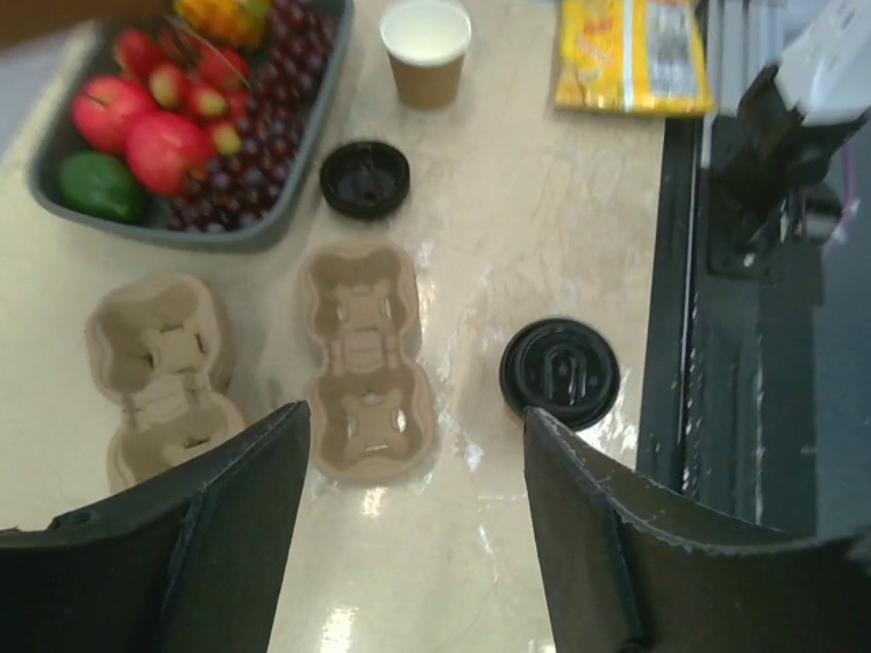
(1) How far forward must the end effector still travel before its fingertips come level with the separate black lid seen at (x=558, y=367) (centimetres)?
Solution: 15.7
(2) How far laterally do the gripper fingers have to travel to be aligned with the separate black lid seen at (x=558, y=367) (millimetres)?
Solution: 93 to the right
